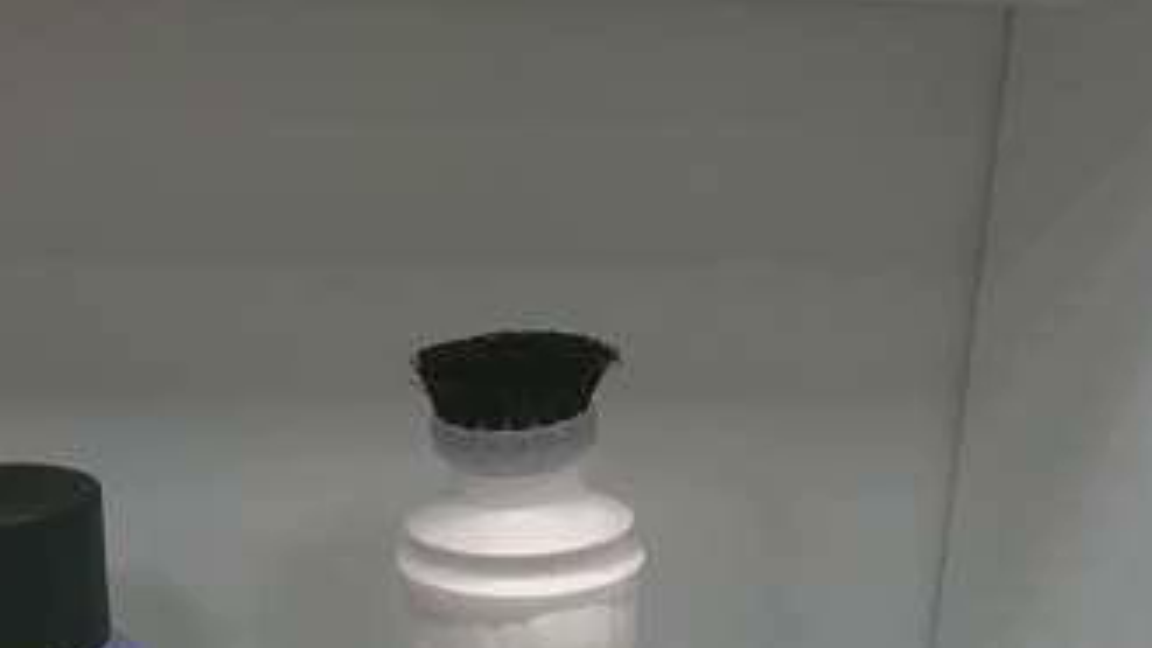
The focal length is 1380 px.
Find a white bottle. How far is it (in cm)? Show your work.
Position in the image: (516, 569)
Edges: (414, 628), (635, 628)
Apparent size = 635 - 414 = 221 px
Real size ~ 3.5 cm
Distance from the camera = focal length * real size / apparent size = 1380 * 3.5 / 221 = 21.9 cm
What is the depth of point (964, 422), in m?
0.29
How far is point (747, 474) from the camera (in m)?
0.29
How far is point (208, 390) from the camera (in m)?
0.28
